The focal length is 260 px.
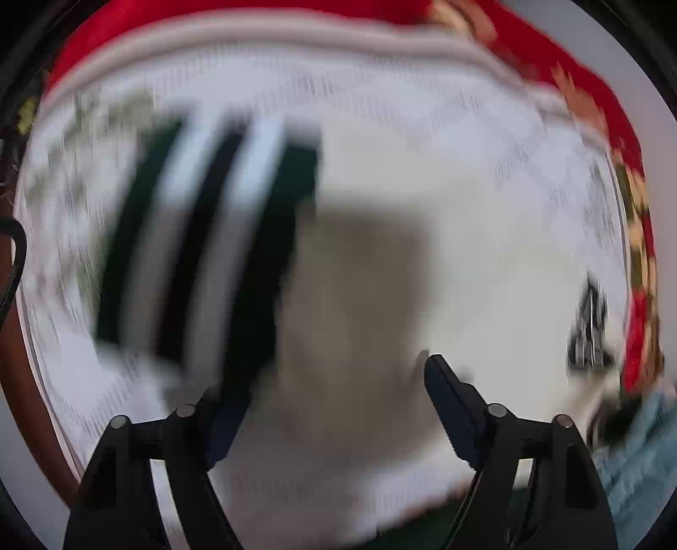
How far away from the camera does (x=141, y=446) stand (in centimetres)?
5.0

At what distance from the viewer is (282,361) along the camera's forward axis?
4.11 inches

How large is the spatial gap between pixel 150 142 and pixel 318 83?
0.304 ft

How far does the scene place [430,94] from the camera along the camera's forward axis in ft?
0.400

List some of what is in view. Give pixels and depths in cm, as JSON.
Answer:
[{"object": "white patterned sheet", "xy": [423, 102], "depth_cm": 12.0}]

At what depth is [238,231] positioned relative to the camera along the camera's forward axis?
0.102m

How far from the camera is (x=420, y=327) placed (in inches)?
4.57

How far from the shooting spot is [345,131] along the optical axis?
0.364ft

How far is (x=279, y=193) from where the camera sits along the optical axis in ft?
0.349

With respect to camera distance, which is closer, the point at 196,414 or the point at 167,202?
the point at 196,414

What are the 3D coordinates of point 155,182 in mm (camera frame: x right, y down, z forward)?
(-85, -49, 93)

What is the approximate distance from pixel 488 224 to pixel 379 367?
0.310 feet

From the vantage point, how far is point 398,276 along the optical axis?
11.5cm

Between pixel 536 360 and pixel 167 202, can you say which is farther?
pixel 536 360

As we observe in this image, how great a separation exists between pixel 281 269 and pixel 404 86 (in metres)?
0.129

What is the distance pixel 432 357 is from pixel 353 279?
0.159 ft

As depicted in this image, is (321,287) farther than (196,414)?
Yes

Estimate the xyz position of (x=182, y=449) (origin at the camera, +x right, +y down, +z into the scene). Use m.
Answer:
(-0.040, 0.042, 0.049)
